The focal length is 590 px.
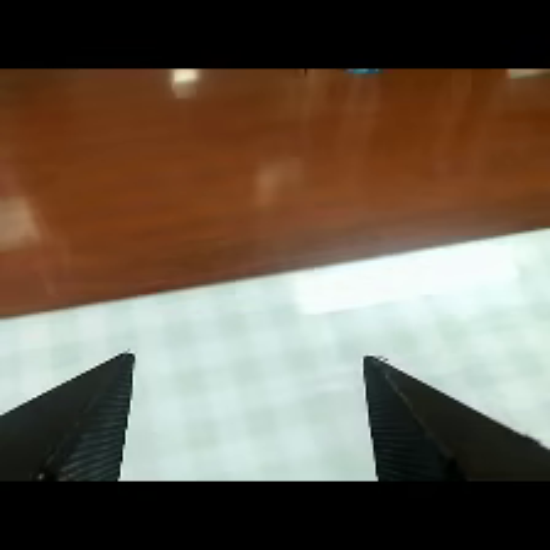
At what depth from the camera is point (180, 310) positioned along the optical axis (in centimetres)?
83.3

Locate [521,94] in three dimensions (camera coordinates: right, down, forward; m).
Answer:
(0.549, -0.394, 1.221)

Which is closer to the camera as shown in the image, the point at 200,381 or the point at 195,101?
the point at 200,381

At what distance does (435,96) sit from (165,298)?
73.1cm

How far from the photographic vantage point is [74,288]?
860mm

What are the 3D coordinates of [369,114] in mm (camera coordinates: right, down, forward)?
(221, -334, 1155)

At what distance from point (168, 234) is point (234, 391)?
29.7 centimetres

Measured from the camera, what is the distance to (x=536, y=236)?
962 mm

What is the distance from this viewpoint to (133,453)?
0.71 m

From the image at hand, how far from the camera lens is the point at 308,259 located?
35.59 inches

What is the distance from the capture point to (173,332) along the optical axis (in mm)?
813

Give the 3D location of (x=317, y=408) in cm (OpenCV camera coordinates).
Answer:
(7.9, 15.9, 75.6)

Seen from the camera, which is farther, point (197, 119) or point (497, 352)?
point (197, 119)

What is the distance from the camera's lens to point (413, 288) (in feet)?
2.90

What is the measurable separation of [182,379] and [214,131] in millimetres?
524

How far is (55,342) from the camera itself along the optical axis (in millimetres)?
788

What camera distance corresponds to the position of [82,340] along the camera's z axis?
0.79m

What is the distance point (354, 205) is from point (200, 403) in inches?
17.49

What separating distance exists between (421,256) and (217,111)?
1.606 ft

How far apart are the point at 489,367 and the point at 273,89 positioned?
2.281 ft
